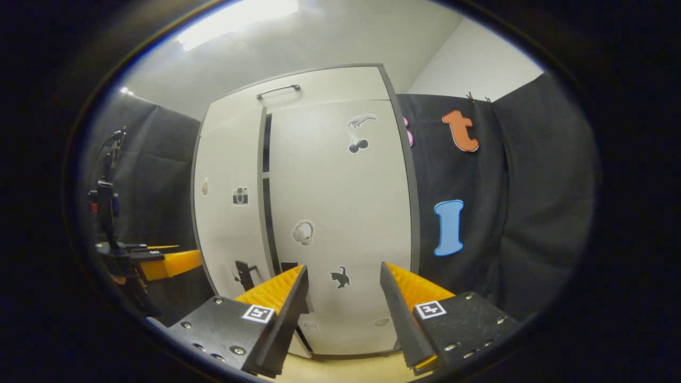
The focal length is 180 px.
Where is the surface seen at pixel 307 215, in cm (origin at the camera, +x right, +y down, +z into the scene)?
(-5.8, 3.8, 28.2)

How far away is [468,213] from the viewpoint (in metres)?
0.615

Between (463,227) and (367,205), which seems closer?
(367,205)

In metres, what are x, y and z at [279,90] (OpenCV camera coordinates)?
(-0.169, -0.323, 0.353)

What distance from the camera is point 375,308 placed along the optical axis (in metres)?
0.272

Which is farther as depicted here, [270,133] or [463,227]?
[463,227]

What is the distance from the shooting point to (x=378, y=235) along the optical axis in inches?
10.94

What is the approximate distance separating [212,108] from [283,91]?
288mm

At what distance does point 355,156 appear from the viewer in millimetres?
288

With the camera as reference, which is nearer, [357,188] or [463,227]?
[357,188]

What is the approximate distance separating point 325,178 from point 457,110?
84.8 cm

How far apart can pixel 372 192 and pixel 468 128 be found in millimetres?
752

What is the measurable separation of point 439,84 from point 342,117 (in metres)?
1.377

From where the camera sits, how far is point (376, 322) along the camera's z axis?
27.3cm

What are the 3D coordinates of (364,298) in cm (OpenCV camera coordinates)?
(4.4, 22.8, 27.4)

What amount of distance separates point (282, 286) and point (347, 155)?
0.246m

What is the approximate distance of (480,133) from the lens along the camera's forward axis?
576 mm

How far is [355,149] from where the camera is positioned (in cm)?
28.8

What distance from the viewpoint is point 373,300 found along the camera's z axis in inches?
10.75

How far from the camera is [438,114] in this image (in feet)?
2.168

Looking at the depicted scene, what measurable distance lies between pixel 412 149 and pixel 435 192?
0.247 m
